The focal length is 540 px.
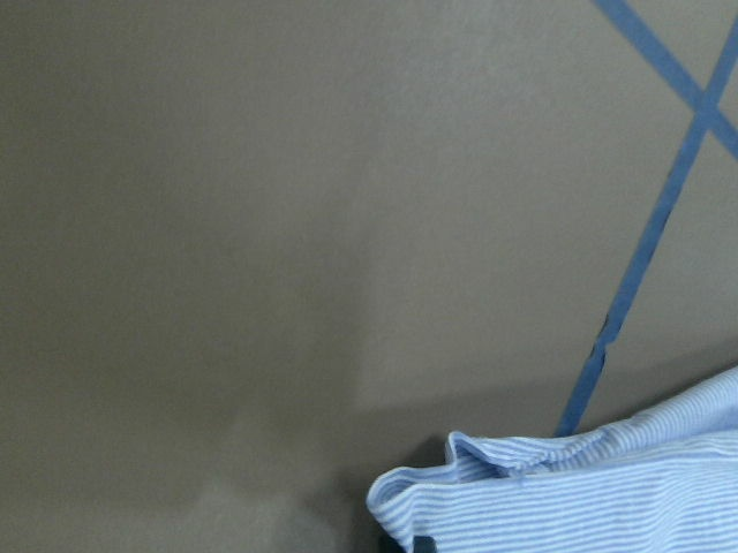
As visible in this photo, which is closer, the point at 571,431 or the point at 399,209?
the point at 399,209

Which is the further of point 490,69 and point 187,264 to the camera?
point 490,69

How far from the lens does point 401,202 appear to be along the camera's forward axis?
171 millimetres

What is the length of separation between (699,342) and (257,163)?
21.2 cm

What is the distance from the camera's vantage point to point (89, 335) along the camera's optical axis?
0.451 feet

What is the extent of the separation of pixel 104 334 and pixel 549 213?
0.151 meters

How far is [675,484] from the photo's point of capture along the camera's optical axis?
0.205 meters

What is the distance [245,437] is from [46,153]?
0.092m

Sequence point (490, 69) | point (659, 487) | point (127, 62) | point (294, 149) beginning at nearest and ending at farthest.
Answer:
point (127, 62) → point (294, 149) → point (490, 69) → point (659, 487)

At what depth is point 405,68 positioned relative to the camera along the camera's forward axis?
166mm

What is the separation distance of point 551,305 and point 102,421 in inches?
6.08

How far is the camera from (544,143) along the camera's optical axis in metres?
0.192

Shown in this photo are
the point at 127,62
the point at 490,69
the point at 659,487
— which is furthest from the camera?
the point at 659,487

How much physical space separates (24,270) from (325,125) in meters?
0.087

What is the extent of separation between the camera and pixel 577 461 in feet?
0.643

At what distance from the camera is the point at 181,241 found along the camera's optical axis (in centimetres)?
14.4

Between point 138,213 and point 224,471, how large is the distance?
0.253ft

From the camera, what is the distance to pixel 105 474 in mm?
143

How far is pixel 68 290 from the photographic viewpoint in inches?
5.28

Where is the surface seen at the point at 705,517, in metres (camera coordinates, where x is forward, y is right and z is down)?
(0.214, 0.135, 0.096)

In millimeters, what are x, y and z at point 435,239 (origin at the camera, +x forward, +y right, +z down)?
(177, 22, -13)

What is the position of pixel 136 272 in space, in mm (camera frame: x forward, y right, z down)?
(140, -61, -2)
